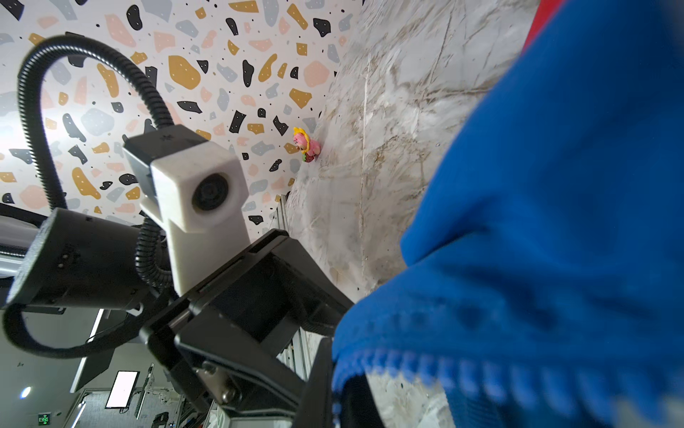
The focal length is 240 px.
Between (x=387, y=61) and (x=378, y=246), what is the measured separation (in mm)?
245

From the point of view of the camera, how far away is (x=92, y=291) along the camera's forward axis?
0.496ft

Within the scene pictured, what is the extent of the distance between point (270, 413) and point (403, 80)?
1.018 ft

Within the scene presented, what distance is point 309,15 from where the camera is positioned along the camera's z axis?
0.530 meters

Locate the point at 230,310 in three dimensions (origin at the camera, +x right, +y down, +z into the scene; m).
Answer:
(-0.062, 0.054, 0.139)

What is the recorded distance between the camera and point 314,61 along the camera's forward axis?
572mm

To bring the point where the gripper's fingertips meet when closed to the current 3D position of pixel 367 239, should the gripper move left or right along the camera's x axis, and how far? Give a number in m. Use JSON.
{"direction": "right", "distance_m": 0.034}

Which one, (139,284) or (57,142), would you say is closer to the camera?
(139,284)

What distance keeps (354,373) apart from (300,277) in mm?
81

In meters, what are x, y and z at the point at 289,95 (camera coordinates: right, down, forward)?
(-0.116, -0.268, 0.591)

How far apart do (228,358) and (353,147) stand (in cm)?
29.8

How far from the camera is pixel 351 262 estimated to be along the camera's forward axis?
279mm

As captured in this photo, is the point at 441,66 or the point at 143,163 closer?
the point at 143,163

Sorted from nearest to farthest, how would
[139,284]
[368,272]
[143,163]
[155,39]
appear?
[143,163] → [139,284] → [368,272] → [155,39]

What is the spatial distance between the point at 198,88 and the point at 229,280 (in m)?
0.559

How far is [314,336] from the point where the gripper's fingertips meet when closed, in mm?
238

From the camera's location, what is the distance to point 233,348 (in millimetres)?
111

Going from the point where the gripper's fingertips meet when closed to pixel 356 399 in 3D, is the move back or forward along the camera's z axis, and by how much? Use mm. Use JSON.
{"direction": "back", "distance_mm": 31}

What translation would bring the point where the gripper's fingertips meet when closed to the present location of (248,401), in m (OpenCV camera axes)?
(-0.047, 0.046, 0.036)

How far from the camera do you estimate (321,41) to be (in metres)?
0.557

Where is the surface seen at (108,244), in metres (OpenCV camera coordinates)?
(-0.152, 0.020, 0.159)

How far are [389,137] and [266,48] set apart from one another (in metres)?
0.431

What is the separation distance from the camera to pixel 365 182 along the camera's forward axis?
29.9cm

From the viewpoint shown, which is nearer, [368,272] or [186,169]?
[186,169]

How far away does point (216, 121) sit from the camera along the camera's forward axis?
1.898 ft

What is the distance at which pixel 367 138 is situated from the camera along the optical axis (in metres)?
0.325

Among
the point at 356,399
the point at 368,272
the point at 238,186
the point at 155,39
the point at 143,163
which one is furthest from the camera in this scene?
the point at 155,39
